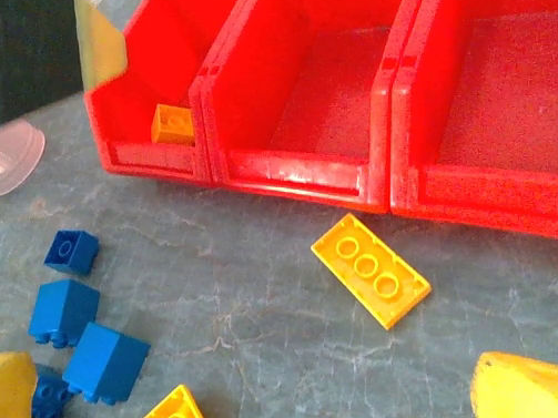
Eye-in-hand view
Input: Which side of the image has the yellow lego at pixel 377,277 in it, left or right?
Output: right
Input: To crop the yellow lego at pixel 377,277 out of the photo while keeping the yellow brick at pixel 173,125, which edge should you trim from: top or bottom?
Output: bottom
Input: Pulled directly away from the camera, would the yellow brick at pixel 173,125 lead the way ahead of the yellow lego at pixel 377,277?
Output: yes
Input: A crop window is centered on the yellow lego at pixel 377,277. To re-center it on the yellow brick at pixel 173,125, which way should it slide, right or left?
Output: left
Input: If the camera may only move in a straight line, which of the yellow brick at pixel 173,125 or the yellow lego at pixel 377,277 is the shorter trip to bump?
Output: the yellow lego
